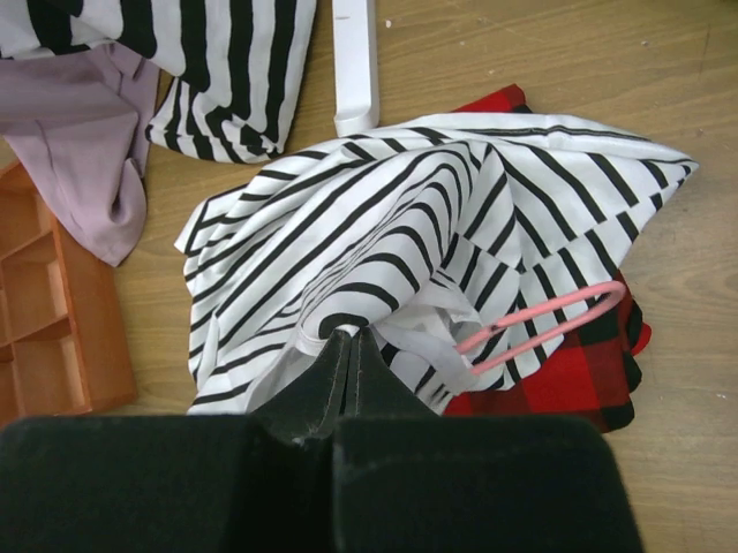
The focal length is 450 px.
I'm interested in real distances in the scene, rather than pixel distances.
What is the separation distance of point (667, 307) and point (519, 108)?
0.512 feet

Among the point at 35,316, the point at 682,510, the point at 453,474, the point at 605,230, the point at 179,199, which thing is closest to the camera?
the point at 453,474

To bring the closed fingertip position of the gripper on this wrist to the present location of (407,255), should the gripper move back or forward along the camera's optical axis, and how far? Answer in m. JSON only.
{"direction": "forward", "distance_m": 0.019}

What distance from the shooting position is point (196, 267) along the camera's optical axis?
0.371 metres

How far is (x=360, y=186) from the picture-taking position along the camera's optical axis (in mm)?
271

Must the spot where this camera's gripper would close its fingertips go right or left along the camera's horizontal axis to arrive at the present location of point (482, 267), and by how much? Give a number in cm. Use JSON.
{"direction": "right", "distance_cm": 6.5}

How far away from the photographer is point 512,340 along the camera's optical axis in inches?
10.11

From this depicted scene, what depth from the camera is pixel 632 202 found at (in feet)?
0.788

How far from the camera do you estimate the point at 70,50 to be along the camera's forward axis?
0.808 feet

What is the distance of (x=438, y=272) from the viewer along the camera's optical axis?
20.3cm

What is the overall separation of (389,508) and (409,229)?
0.493ft

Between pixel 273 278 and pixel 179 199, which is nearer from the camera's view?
pixel 273 278

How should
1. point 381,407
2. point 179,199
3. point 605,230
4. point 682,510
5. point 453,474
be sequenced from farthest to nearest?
point 179,199 → point 682,510 → point 605,230 → point 381,407 → point 453,474

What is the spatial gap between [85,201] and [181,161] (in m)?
0.093

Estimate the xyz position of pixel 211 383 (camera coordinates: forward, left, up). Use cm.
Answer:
(31.4, 11.2, -7.3)

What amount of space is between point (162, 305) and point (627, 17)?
1.436 ft

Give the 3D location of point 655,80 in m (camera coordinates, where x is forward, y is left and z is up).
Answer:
(0.287, -0.182, 0.128)

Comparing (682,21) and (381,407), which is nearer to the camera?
(381,407)

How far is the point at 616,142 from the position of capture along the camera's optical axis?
0.268 m

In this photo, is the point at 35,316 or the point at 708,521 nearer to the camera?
the point at 708,521

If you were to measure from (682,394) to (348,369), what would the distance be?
261 millimetres

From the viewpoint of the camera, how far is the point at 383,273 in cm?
15.9

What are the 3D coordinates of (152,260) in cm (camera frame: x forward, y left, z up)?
(43.4, 21.1, 1.7)

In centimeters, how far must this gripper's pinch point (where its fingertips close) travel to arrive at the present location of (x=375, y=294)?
1.7

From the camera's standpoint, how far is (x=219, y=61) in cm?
29.0

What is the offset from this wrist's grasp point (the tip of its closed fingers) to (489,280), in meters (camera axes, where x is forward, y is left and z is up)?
(0.090, -0.068, 0.019)

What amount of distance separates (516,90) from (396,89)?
0.096m
